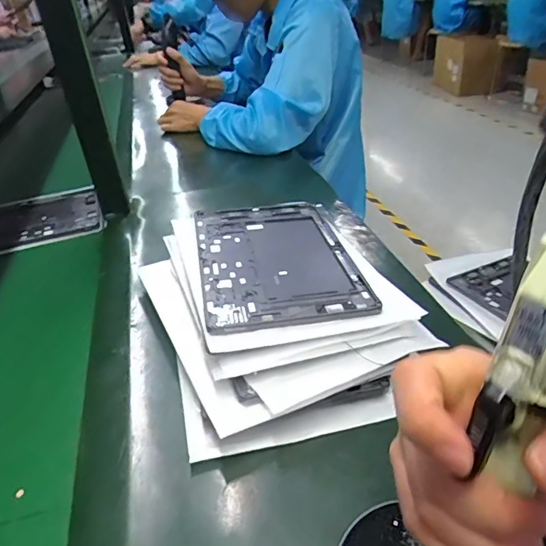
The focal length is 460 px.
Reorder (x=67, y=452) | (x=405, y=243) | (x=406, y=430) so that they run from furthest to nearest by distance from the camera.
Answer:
(x=405, y=243) > (x=67, y=452) > (x=406, y=430)

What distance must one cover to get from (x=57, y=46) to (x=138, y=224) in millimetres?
254

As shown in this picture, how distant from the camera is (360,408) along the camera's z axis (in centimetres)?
41.0

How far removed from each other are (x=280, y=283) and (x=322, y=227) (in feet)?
0.439

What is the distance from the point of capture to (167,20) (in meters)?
1.064

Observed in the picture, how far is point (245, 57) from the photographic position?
1.162 meters

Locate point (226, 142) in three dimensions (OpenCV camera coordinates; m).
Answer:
(-0.097, -0.272, 0.960)

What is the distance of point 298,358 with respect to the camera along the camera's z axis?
407 millimetres

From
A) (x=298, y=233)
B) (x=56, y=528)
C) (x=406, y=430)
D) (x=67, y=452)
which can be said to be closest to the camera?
(x=406, y=430)

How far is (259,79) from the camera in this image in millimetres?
1208

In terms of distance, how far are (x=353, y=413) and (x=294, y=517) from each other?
0.103 m

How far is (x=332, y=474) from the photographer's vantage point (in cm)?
36.6

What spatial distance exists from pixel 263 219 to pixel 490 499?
0.462 meters

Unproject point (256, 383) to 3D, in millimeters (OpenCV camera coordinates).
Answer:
(-14, 95, 396)

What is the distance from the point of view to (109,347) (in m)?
0.488

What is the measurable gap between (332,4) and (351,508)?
86.2 centimetres

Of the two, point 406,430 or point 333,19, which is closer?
point 406,430

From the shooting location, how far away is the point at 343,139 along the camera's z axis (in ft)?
3.548

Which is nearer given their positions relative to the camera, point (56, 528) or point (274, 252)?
point (56, 528)

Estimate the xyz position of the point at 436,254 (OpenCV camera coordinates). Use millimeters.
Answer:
(660, -75, 1852)

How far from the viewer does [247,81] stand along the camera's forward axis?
48.38 inches

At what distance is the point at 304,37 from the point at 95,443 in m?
0.732

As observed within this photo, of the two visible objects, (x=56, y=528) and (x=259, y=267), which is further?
(x=259, y=267)
